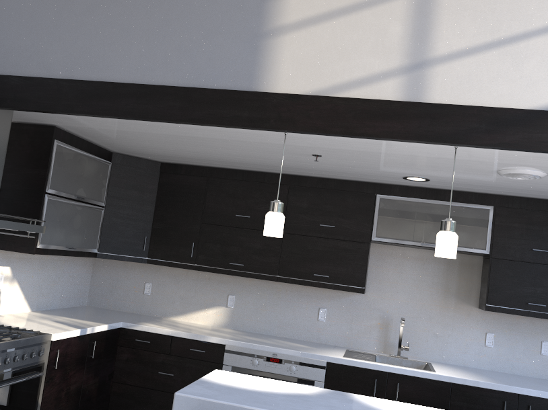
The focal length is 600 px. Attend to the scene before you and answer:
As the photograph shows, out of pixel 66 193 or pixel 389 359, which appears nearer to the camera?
pixel 66 193

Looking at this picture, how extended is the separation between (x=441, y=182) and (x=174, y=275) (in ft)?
8.25

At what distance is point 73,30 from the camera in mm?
3342

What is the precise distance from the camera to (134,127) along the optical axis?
12.7ft

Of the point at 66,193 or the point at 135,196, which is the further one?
the point at 135,196

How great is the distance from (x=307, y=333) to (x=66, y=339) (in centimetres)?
210

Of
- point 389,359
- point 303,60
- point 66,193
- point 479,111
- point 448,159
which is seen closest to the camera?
point 479,111

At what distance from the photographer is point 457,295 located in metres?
5.04

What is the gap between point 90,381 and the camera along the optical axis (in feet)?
14.5

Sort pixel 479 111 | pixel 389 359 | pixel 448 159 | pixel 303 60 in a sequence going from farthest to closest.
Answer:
pixel 389 359 → pixel 448 159 → pixel 303 60 → pixel 479 111

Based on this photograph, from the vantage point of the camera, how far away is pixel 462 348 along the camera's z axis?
4985 mm

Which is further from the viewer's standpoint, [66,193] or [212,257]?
[212,257]

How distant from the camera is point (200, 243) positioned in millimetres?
5135

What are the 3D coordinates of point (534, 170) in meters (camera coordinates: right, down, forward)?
(1.58, -0.21, 3.67)

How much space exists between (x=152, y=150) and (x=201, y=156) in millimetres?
397

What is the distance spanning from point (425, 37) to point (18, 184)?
2873 mm

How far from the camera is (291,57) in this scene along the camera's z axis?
3.09 m

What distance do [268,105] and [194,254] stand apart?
7.77ft

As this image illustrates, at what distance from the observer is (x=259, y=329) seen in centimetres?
529

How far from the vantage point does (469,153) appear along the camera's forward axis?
3.43m

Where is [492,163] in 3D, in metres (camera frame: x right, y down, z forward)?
(1.31, -0.25, 3.63)

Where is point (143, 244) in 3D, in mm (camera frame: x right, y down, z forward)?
(-1146, 344, 5184)

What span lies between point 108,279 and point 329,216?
221cm
